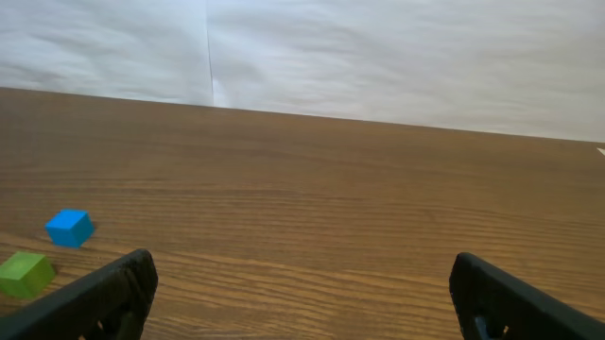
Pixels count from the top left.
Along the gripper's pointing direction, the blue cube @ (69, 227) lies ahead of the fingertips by 16 cm.
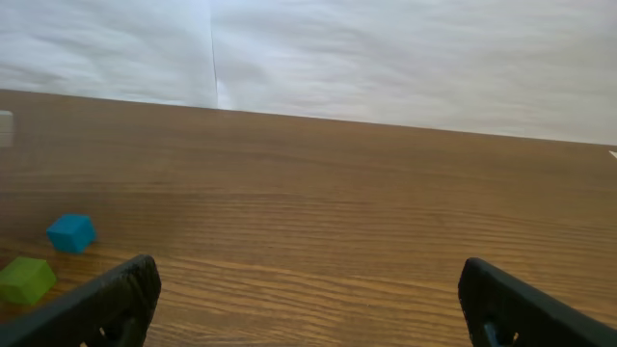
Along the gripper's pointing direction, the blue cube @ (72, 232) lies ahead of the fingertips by 16 cm.
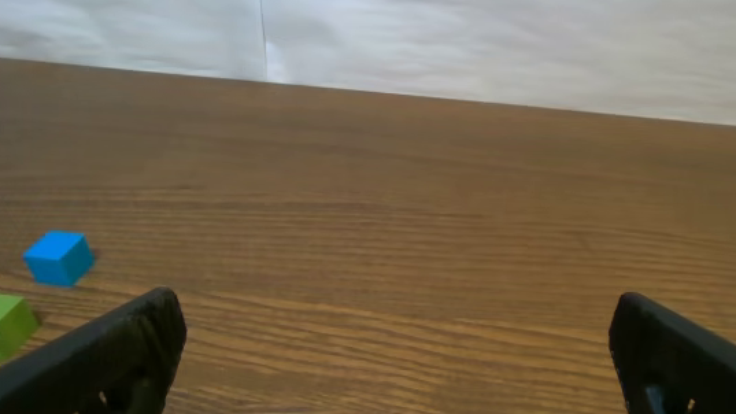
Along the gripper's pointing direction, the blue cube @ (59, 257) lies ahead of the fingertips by 16 cm.
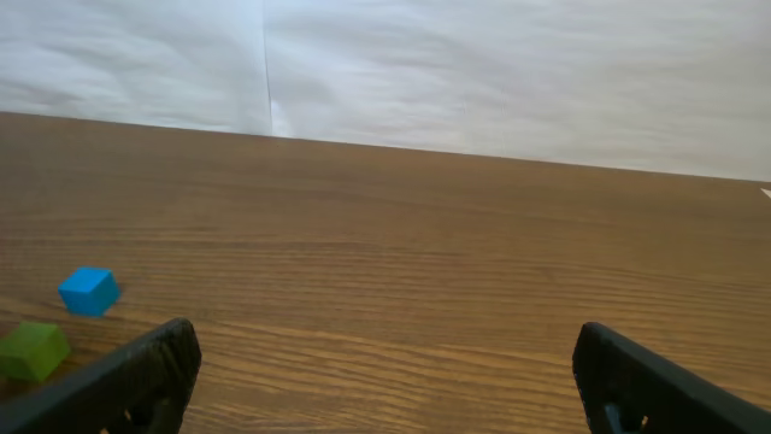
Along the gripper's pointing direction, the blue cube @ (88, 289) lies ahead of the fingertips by 16 cm.
